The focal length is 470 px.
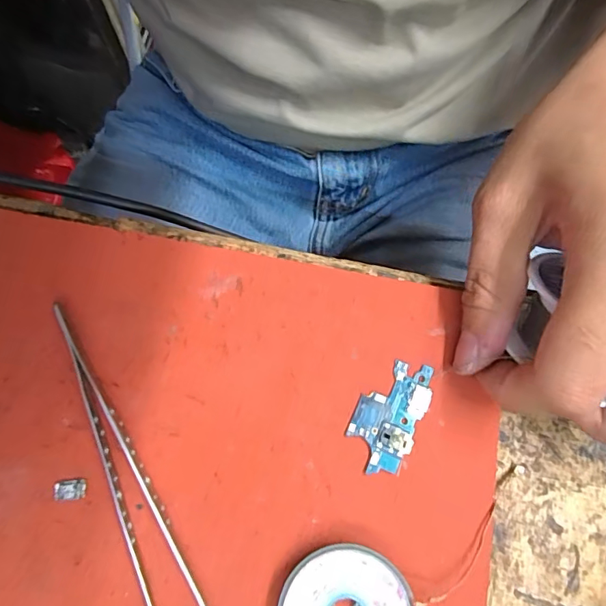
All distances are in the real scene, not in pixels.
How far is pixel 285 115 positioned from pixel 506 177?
0.571 ft

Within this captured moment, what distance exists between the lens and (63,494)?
17.1cm

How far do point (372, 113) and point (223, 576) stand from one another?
27.4 centimetres

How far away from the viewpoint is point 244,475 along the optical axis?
0.178 m

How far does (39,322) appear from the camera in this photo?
0.190 metres

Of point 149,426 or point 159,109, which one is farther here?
point 159,109

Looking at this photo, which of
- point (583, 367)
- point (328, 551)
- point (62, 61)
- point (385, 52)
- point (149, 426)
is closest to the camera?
point (583, 367)

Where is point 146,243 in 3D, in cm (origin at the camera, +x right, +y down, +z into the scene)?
(-6.6, -2.5, 20.1)

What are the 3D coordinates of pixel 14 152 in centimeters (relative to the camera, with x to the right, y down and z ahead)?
(-38.8, -20.2, 63.5)

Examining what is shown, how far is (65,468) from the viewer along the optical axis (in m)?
0.176

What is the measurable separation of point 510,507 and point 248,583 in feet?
0.336

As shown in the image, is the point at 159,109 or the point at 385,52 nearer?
the point at 385,52

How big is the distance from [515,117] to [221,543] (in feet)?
1.110

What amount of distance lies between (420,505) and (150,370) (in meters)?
0.115

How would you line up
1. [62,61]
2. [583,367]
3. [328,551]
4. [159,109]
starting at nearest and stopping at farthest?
1. [583,367]
2. [328,551]
3. [159,109]
4. [62,61]

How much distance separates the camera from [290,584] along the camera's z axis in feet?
0.520

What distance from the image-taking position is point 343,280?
203mm

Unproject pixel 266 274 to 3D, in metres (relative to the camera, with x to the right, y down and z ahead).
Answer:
(-0.015, -0.012, 0.199)

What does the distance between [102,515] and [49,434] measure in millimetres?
36

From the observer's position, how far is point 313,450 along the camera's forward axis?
18.2 centimetres

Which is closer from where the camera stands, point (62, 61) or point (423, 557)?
point (423, 557)

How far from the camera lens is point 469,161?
35.3 cm

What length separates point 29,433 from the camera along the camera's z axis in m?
0.179
